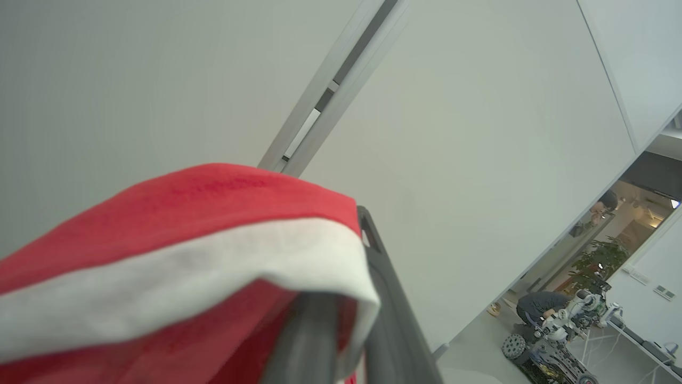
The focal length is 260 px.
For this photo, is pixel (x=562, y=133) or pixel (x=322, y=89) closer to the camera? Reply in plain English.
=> It's pixel (x=322, y=89).
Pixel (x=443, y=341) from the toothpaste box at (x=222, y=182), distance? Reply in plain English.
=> The camera can't see the toothpaste box from here.
